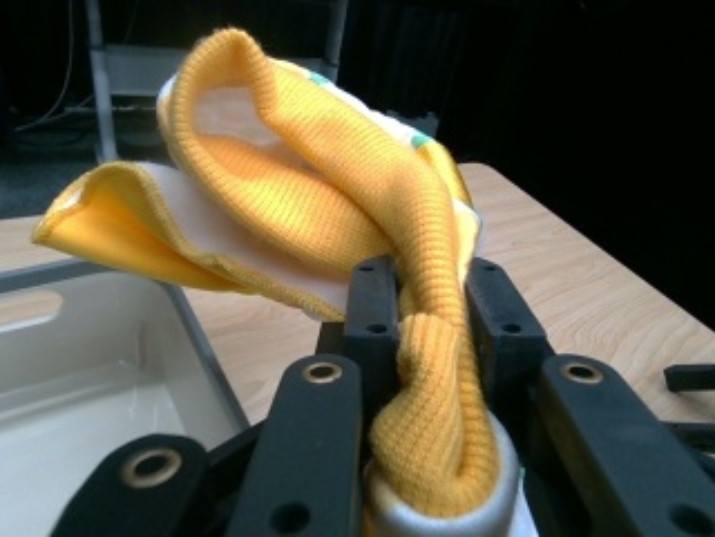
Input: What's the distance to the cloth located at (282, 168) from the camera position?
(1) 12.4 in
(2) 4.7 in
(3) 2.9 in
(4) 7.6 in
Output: 2
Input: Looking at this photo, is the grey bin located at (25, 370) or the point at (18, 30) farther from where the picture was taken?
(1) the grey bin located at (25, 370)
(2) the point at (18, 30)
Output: 2
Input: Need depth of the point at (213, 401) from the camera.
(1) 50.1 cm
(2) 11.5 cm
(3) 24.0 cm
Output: 3
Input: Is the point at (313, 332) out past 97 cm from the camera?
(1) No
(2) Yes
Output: 1
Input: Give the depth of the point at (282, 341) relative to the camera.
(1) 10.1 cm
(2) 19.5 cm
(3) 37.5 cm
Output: 3
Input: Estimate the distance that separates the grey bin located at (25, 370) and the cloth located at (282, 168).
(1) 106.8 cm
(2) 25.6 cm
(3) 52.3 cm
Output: 2
